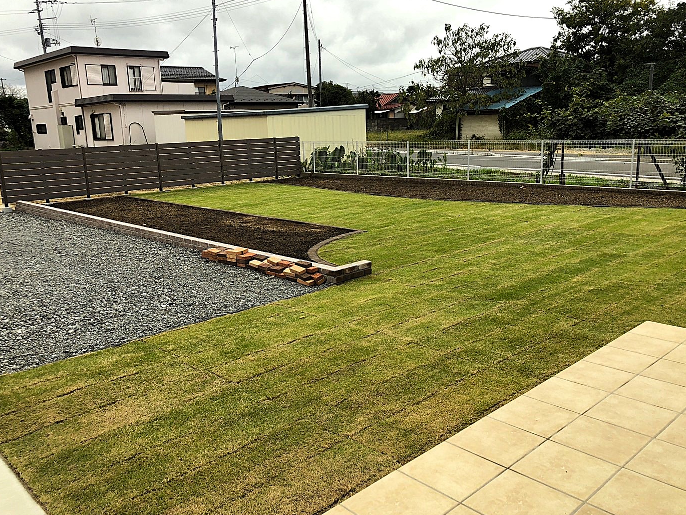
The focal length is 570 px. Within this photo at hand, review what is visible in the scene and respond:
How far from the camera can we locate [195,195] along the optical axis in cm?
1692

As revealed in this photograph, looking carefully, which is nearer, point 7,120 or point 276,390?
point 276,390

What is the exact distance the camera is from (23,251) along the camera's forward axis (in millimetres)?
9674

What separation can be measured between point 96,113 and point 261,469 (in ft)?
93.9

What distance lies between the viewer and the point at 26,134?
139 feet

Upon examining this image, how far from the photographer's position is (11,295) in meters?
6.95

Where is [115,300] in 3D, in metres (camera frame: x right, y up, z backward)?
(-2.65, -0.50, -6.61)

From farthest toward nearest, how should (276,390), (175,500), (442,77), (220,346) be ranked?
(442,77) → (220,346) → (276,390) → (175,500)

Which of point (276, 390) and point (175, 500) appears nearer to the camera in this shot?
point (175, 500)

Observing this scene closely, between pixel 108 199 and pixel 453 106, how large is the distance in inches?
1133

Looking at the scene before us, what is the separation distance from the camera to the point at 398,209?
12.7 metres

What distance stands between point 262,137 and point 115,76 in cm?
1201

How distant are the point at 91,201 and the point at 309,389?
549 inches

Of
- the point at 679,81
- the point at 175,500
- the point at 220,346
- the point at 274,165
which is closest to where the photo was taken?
the point at 175,500

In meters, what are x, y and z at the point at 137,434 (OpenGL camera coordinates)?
(-1.31, -1.13, -3.63)

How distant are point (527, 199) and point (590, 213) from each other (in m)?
2.47

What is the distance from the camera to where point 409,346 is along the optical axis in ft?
16.0

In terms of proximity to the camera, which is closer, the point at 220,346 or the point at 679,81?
the point at 220,346

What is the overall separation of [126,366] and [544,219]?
8.37 meters

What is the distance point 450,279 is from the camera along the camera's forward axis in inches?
269

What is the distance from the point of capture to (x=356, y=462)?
3.23 m

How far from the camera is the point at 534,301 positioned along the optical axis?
5.94 m

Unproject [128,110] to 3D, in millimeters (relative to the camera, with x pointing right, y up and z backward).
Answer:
(-9871, 6757, -26161)
